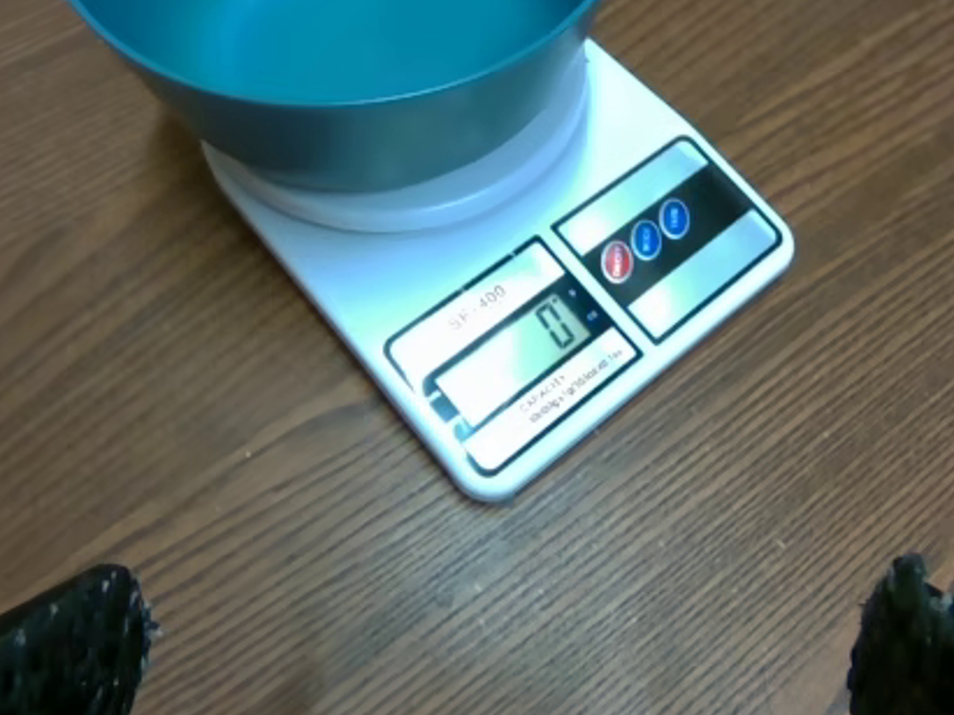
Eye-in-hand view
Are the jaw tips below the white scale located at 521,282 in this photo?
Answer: Yes.
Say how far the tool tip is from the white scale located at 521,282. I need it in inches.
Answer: 6.7in.
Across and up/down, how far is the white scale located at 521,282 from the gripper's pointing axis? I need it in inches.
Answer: Right 0.1in, then down 0.8in.
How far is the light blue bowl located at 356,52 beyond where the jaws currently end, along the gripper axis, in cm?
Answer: 21.8cm.
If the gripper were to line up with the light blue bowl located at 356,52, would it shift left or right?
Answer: Left.
